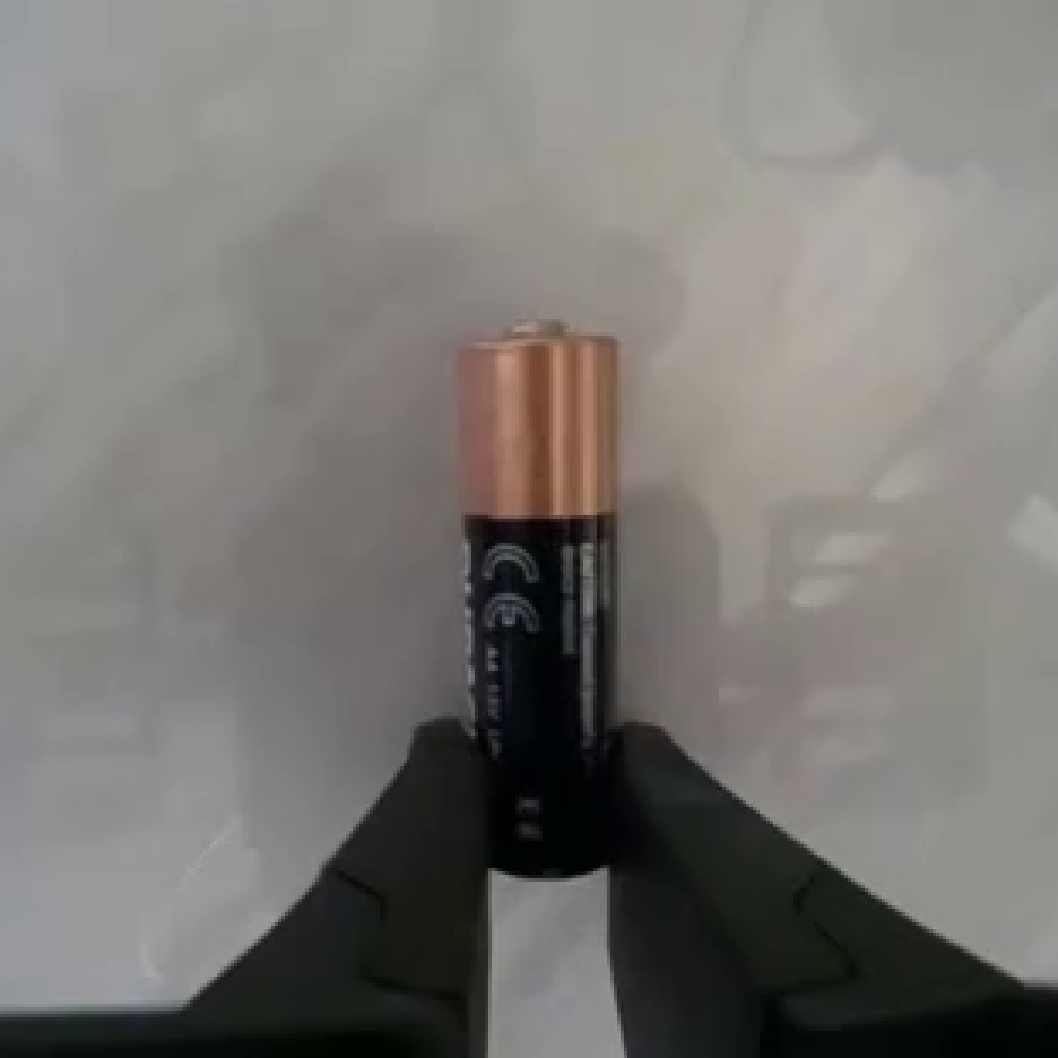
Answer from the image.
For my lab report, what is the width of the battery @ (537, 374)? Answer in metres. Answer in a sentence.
It's about 0.012m across.
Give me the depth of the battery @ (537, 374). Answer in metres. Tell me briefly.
Estimated at 0.088m.
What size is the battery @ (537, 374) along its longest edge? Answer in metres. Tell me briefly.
Approximately 0.046m.
